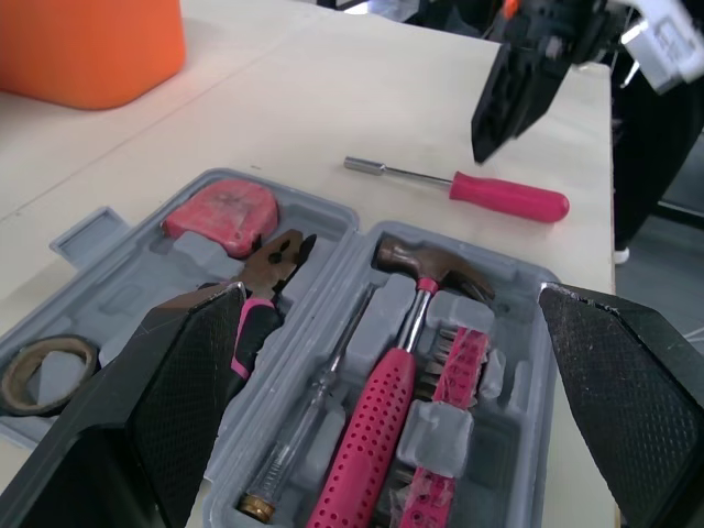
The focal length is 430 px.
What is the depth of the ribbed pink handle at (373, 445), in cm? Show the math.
Actual span ≈ 2.2 cm
Edges: (345, 434), (393, 454)
Span in pixels = √((393 - 345)² + (454 - 434)²) = 52 px
Distance from the camera = focal length × actual span / span in pixels = 430 × 2.2 / 52 = 18.2 cm
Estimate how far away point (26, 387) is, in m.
0.196
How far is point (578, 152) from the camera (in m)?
0.413
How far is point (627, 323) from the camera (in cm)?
7.2
